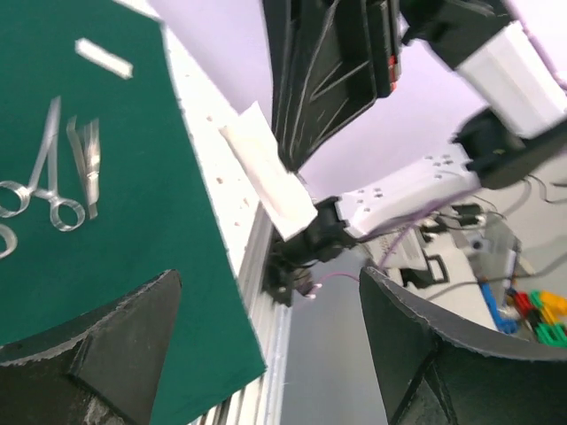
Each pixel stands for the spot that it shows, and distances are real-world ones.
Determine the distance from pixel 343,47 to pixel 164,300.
16cm.
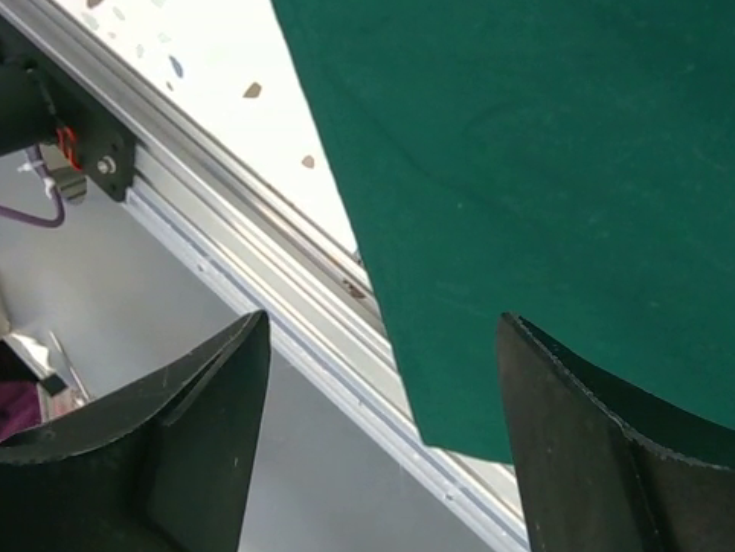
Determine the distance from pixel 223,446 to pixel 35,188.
57cm.
